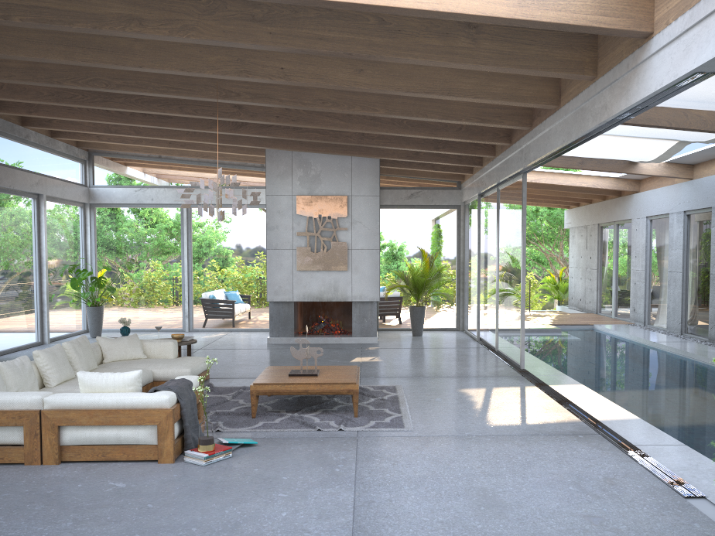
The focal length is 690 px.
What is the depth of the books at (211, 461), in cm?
531.7
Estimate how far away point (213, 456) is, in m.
5.323
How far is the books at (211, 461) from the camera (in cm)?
531.0
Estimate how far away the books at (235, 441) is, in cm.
571.1
